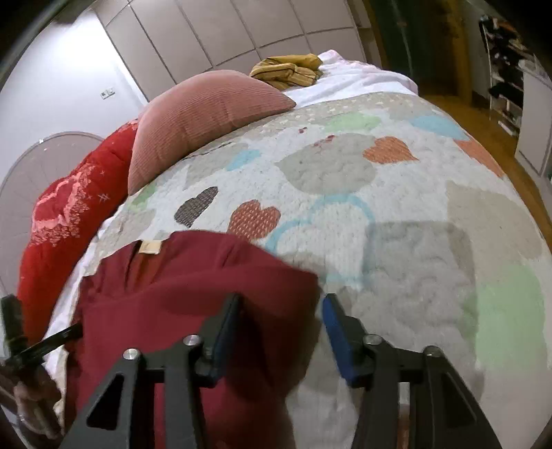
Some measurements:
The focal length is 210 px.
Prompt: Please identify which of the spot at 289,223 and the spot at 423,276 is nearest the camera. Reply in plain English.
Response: The spot at 289,223 and the spot at 423,276 differ in depth, and the closer of them is the spot at 423,276.

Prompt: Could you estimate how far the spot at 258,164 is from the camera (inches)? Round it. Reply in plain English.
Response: The distance from the camera to the spot at 258,164 is 11 inches.

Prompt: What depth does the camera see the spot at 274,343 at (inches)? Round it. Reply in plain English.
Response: The depth at the spot at 274,343 is 5 inches.

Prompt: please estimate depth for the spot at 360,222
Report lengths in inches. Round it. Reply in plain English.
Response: Looking through the camera, the spot at 360,222 is about 7 inches away.

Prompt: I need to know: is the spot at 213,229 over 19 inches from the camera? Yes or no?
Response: No.

